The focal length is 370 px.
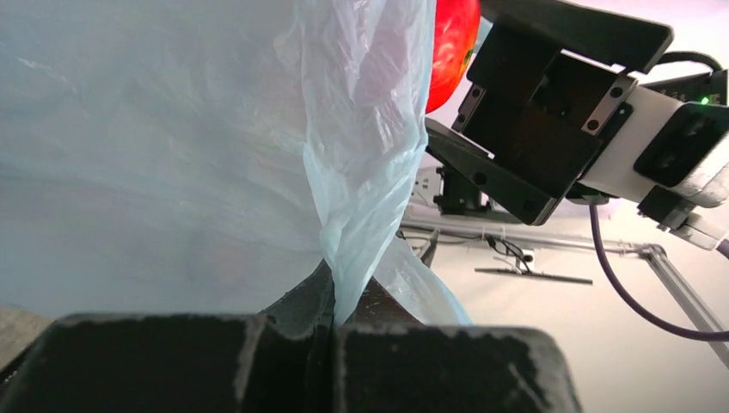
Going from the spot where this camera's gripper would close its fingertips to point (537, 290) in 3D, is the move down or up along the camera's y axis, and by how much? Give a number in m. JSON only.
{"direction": "down", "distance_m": 0.246}

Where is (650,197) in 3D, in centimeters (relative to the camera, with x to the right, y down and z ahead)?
(14.6, -0.6, 18.7)

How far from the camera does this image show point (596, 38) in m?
0.186

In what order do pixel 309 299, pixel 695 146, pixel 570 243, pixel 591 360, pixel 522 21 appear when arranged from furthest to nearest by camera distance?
pixel 591 360, pixel 570 243, pixel 522 21, pixel 695 146, pixel 309 299

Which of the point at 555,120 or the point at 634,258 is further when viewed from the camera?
the point at 634,258

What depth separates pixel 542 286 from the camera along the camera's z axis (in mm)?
1179

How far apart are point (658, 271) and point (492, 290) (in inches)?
17.38

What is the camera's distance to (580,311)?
1.230 meters

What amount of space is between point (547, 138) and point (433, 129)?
0.066m

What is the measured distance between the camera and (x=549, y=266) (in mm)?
1058

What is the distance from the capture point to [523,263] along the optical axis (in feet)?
3.310

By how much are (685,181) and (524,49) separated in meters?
0.110

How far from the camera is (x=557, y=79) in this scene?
0.718ft

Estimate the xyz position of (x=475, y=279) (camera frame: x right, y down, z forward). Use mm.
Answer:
(356, 223, 1175)

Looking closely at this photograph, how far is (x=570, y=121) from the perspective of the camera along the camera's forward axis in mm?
213

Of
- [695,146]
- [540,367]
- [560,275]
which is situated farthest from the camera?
[560,275]

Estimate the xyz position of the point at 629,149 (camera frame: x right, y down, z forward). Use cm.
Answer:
(14.5, -3.2, 20.0)

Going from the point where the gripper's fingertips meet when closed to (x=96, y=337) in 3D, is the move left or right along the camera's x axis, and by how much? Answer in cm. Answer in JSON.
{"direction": "left", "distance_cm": 1.8}

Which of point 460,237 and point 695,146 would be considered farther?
point 460,237

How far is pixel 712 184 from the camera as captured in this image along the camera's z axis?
0.166 m

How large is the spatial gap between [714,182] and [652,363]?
1.579 meters

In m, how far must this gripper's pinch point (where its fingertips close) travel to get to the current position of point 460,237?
0.920

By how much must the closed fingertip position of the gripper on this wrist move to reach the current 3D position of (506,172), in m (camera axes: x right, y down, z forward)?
(0.089, -0.038, 0.065)

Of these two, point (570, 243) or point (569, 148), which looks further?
point (570, 243)

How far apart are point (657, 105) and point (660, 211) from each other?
0.058 metres

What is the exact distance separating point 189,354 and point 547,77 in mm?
244

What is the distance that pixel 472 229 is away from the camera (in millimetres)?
1005
